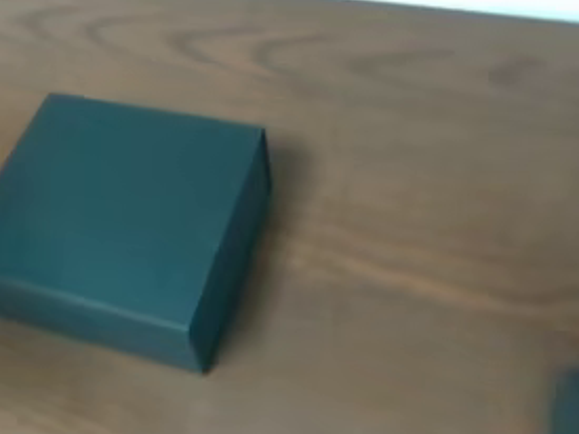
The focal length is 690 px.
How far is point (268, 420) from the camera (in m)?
0.491
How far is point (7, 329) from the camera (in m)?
0.566
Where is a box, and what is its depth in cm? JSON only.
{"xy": [108, 237], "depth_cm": 50.8}
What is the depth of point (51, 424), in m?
0.511
